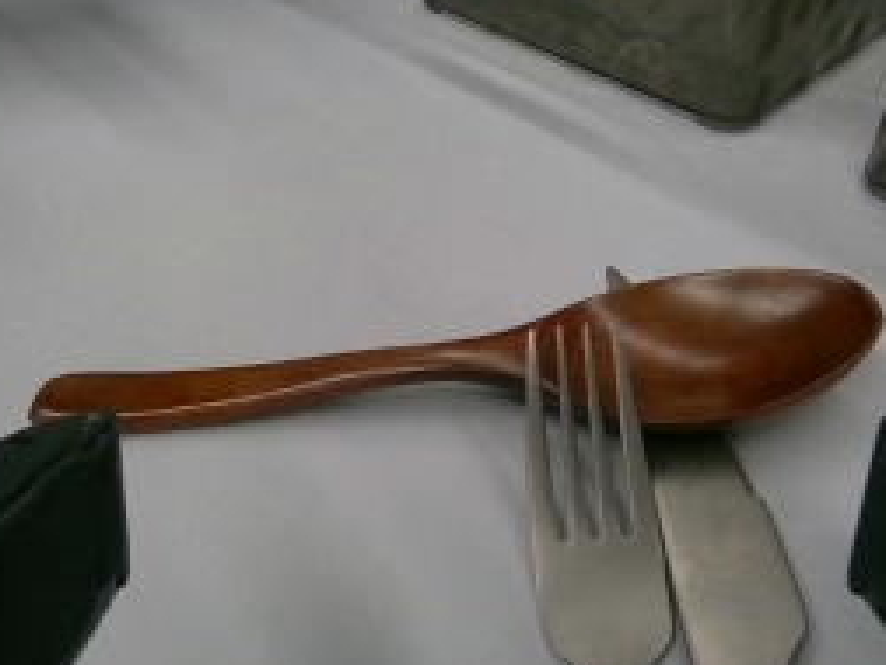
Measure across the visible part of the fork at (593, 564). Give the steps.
Physical size ~ 2.3 cm
Edge pixels: (537, 572), (662, 555)
Size in the image = sqrt((662 - 537)**2 + (572 - 555)**2) = 126 px
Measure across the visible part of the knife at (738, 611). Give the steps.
Physical size ~ 2.1 cm
Edge pixels: (680, 626), (799, 597)
Size in the image = sqrt((799 - 680)**2 + (626 - 597)**2) = 122 px
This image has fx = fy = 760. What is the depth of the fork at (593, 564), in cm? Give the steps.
Depth = focal length * physical size / size in the image = 760 * 2.3 / 126 = 13.9 cm
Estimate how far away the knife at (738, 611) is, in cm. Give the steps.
Depth = focal length * physical size / size in the image = 760 * 2.1 / 122 = 13.1 cm
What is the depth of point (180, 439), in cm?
17.6
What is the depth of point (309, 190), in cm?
23.2
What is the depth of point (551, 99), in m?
0.244
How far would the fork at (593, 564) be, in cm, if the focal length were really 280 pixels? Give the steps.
Depth = focal length * physical size / size in the image = 280 * 2.3 / 126 = 5.1 cm
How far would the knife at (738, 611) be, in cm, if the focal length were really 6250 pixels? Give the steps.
Depth = focal length * physical size / size in the image = 6250 * 2.1 / 122 = 107.6 cm
